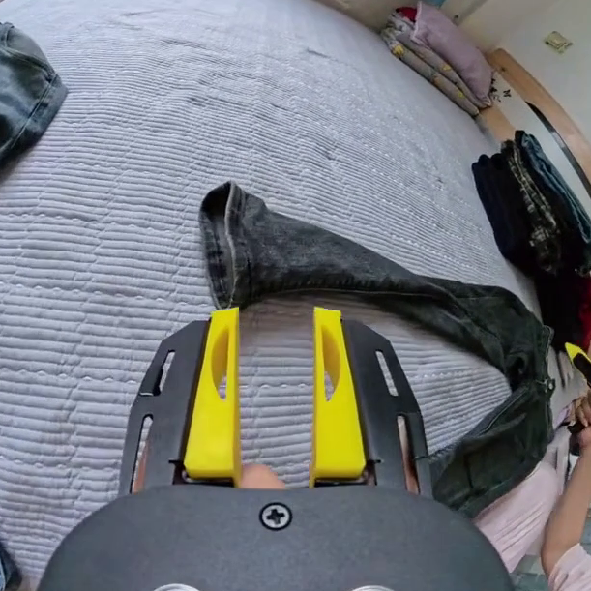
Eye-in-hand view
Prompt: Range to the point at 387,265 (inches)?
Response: 13.2 in

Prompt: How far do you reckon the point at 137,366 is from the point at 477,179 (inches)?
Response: 45.4 in

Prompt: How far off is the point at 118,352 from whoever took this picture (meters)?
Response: 0.197 m

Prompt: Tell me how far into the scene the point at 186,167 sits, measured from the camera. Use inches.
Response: 11.6 in

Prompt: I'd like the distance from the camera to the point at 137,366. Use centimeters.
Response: 20.1 cm

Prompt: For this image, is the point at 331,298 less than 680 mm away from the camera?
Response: Yes

